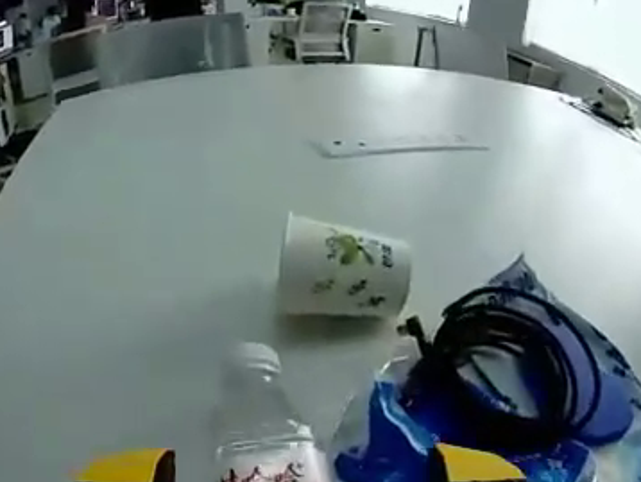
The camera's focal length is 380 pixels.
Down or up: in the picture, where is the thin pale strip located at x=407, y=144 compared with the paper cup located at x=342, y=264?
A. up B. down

A

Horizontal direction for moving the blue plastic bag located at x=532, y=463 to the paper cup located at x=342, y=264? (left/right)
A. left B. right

A

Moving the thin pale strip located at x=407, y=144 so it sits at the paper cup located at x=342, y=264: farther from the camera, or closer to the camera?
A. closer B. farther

A

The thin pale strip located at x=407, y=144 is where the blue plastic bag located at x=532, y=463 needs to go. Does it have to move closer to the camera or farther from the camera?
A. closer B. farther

B

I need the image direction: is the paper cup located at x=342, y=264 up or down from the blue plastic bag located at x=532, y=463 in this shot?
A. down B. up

B

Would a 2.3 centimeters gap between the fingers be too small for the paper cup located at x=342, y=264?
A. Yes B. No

A

